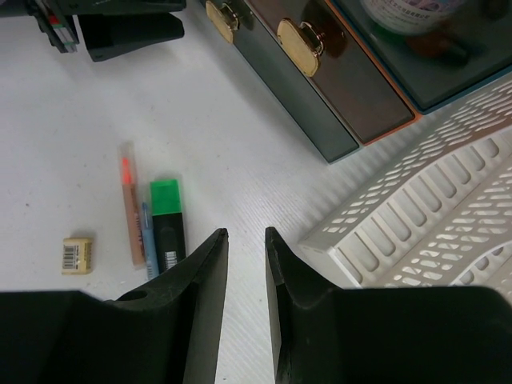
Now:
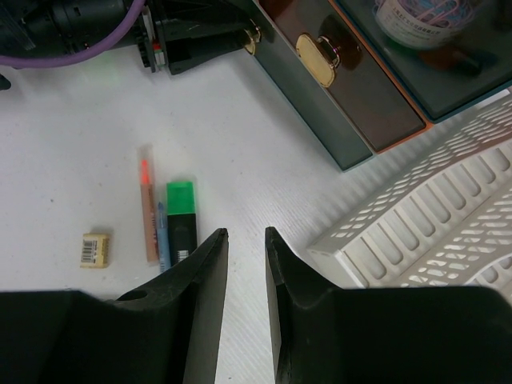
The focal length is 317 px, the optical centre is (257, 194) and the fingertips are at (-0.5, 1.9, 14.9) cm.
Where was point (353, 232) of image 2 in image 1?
[346, 227]
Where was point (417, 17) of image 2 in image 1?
[404, 0]
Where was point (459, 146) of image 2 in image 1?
[450, 134]
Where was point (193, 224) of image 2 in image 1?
[179, 224]
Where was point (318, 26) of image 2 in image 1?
[300, 10]
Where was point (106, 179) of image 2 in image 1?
[85, 180]
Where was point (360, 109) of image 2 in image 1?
[346, 99]
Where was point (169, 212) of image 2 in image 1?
[153, 212]
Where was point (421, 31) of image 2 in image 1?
[409, 15]
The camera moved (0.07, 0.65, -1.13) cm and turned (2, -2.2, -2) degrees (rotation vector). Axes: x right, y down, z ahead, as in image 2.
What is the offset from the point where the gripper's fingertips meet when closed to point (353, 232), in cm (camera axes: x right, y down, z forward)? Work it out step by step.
Same point in image 1: (346, 227)
Lens distortion: small
With the camera's turn undone = (346, 227) rotated by (-2, 2.2, 2) degrees = (358, 242)
Shift in y = 242 − 232 = 10 px
Pixels from centre = 242 − 194 = 48 px
Depth = (focal length × move down − pixels from centre × move ahead) / shift = (317 × 0.65 − 48 × (-1.13)) / 10 = (206.05 − (-54.24)) / 10 = 260.29 / 10 = 26.0 cm
Right of the camera = (x − centre x) × depth / focal length = (353 − 257) × 26.0 / 317 = 7.9 cm
Down from the camera = (y − centre y) × depth / focal length = (232 − 194) × 26.0 / 317 = 3.1 cm
From the fingertips = (right, down, depth) − fingertips = (7.9, 3.1, 26.0) − (-0.5, 1.9, 14.9) = (8.4, 1.2, 11.1) cm
Would the fingertips close on that exact spot? no
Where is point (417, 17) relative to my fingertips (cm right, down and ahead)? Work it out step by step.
Same point in image 1: (404, 0)
Lens distortion: small
With the camera's turn undone = (404, 0) rotated by (-2, 2.2, 2) degrees = (422, 17)
Shift in x = 422 − 417 = 5 px, too small to triangulate
Depth by eye ≈ 15.0 cm
Right of the camera ≈ 7.7 cm
Down from the camera ≈ -8.5 cm
From the fingertips = (right, down, depth) − fingertips = (7.7, -8.5, 15.0) − (-0.5, 1.9, 14.9) = (8.2, -10.4, 0.1) cm
Would the fingertips close on that exact spot? no
